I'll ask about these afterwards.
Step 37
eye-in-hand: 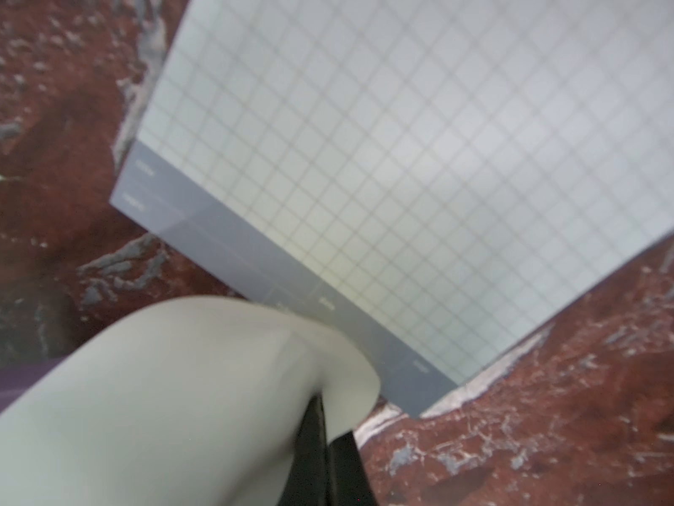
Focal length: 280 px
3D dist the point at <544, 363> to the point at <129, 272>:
0.124 metres
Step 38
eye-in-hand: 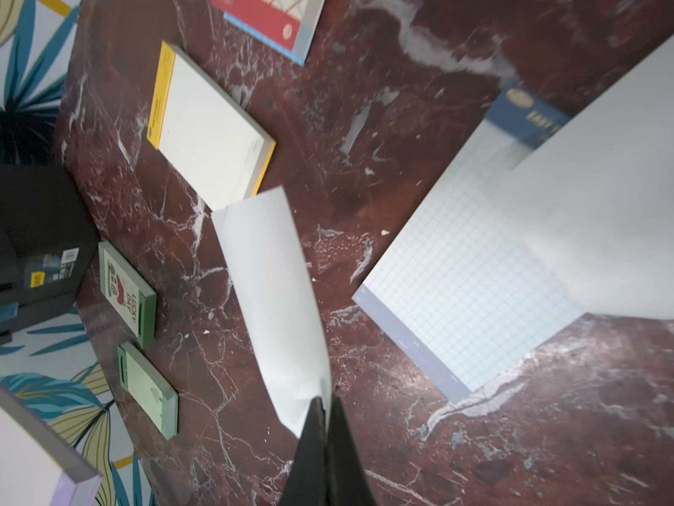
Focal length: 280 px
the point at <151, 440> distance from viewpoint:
0.537 metres
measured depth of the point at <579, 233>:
0.135 metres
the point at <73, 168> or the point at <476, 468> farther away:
the point at <73, 168>
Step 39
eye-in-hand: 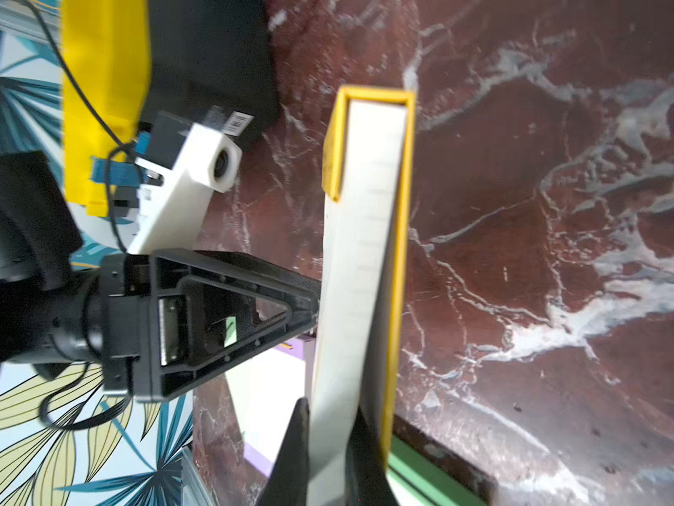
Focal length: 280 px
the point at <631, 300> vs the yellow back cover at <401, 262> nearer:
the yellow back cover at <401, 262>
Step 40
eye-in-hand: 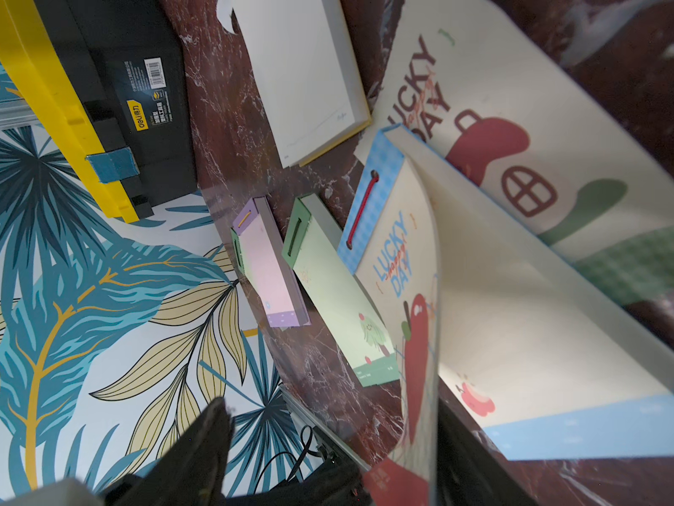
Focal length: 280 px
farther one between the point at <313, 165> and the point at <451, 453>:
the point at <313, 165>
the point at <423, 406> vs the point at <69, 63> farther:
the point at <69, 63>
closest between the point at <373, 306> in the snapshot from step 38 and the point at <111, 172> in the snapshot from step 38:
the point at <373, 306> in the snapshot from step 38
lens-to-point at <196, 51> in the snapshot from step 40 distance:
0.324 metres
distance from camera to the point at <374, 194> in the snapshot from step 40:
0.144 metres
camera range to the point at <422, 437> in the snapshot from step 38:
0.220 metres
